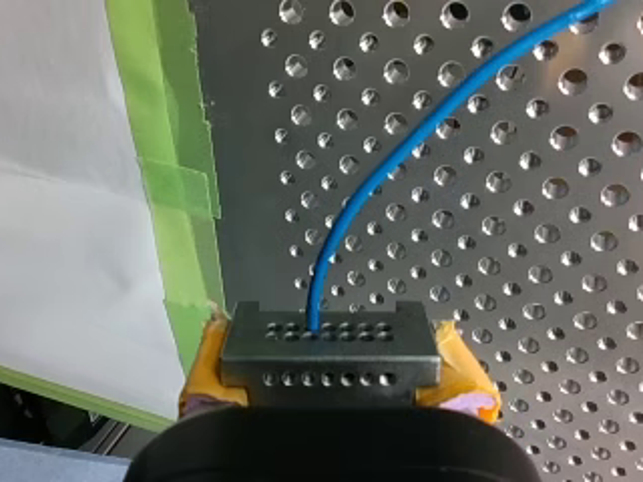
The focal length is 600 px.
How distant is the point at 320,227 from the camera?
0.279 m

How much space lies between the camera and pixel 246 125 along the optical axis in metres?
0.263

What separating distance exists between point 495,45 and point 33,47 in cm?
21.5

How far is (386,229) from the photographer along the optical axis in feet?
0.870

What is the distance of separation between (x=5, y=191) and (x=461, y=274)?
276 mm

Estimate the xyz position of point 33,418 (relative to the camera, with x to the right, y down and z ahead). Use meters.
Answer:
(-0.432, 0.267, 0.901)

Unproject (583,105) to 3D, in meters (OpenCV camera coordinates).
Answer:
(0.088, -0.046, 0.206)

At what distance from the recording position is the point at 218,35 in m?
0.244

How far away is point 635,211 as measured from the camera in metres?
0.219

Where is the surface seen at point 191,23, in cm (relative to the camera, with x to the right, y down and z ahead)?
(-5.2, -8.7, 24.5)

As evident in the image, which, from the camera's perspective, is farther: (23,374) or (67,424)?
(67,424)

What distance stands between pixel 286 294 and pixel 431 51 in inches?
5.77

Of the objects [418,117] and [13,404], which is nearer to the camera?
[418,117]

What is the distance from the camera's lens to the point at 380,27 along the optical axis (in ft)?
0.712

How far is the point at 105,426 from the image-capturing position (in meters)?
1.000

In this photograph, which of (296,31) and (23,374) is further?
(23,374)

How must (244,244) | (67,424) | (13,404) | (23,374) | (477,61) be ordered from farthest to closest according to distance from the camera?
(67,424), (13,404), (23,374), (244,244), (477,61)

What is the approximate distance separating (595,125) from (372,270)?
4.48 inches

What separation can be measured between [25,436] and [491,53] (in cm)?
92.3

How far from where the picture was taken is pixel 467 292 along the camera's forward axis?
26.8 cm

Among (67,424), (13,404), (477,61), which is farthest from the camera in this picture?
(67,424)

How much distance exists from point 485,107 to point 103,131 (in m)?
0.186

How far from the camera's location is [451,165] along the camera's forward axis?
0.237 metres
